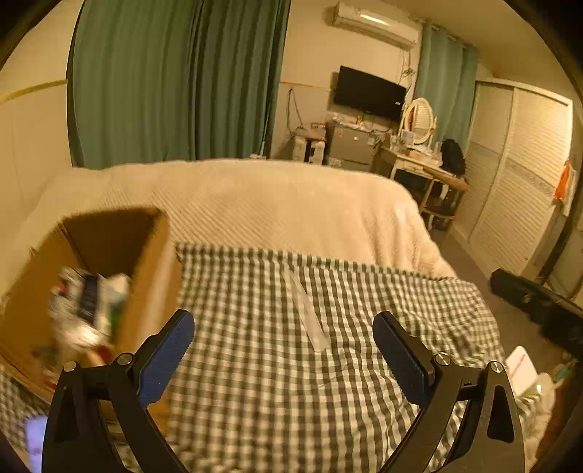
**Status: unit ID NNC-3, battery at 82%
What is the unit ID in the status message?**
NNC-3

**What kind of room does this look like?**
A bedroom

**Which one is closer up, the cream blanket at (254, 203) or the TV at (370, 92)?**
cream blanket

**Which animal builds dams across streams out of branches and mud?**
The beaver

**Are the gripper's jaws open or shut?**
The gripper is open.

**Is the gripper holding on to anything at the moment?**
No, nothing

